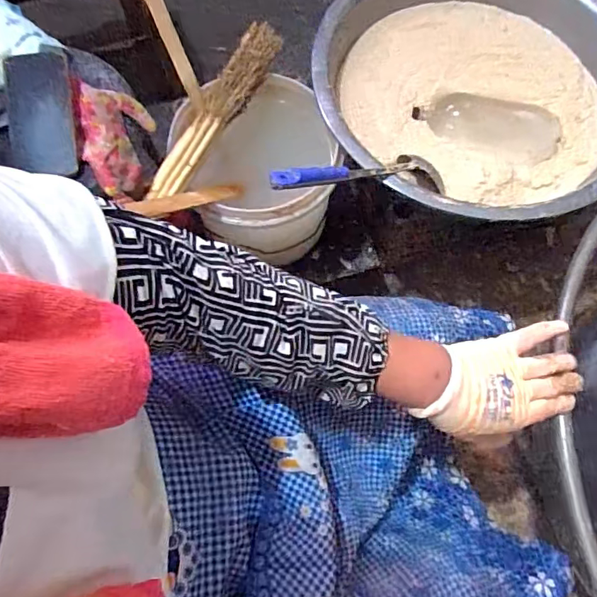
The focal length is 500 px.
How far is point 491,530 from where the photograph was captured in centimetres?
58.5

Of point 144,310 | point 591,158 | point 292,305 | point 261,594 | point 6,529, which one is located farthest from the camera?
point 591,158

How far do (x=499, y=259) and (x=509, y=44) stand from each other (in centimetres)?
41.3

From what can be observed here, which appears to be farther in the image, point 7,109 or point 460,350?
point 7,109

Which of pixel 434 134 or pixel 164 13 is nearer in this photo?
pixel 164 13

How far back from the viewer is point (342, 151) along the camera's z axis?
75.3 cm

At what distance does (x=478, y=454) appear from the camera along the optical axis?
93.2 centimetres

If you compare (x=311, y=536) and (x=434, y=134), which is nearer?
(x=311, y=536)

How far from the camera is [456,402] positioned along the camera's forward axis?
0.427 m

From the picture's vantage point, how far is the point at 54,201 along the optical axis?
11.15 inches

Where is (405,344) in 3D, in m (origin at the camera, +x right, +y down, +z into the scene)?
(0.090, 0.038, 0.419)

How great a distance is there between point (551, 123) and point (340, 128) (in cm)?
36.4

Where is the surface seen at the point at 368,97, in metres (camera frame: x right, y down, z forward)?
(0.120, -0.342, 0.834)

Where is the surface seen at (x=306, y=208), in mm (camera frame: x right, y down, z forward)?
(13, -134, 737)

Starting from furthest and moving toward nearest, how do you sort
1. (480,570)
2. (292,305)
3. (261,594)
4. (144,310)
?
1. (480,570)
2. (261,594)
3. (292,305)
4. (144,310)

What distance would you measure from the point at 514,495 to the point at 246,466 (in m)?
0.659

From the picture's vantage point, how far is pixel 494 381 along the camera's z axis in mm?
437

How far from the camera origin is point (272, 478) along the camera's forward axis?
1.503 ft

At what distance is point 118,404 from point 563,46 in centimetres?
99.6

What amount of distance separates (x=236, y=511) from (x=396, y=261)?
0.703m

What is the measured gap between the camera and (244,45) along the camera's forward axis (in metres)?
0.758

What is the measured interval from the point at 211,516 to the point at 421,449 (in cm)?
28.8

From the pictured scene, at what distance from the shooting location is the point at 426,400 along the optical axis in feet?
1.380
